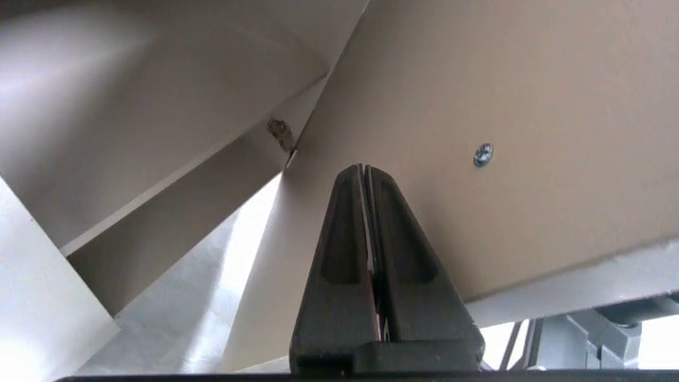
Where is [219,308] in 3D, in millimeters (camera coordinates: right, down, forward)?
(-232, 217, 667)

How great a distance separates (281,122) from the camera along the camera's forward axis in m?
0.618

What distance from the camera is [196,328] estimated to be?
2.086ft

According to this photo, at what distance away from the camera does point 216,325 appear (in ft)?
2.146

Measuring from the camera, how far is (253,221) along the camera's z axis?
766mm

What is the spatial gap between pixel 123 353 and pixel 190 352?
0.343 ft

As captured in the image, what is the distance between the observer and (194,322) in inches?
25.08

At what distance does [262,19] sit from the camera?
0.487 meters

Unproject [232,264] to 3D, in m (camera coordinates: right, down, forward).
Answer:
(-0.218, 0.141, 0.711)

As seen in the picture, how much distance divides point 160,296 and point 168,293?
1.3 cm

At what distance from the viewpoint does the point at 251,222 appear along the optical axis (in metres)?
0.764

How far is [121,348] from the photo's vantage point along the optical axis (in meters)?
0.569

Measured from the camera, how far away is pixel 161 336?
60.3 cm

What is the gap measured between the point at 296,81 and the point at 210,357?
509mm

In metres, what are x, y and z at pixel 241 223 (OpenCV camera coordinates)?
(-0.212, 0.059, 0.751)
